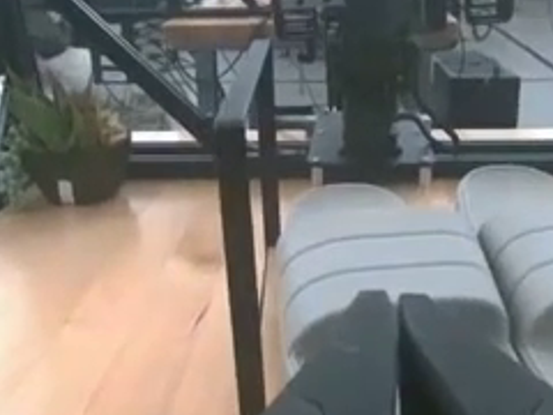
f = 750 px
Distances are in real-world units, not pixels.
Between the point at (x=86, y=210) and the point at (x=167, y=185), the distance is 0.092 meters.
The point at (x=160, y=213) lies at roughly 0.673 meters from the camera.
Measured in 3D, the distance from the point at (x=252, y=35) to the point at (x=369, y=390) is 1.960 meters.
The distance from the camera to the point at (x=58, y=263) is 0.580 meters.
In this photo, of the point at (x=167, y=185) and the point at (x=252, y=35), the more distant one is the point at (x=252, y=35).
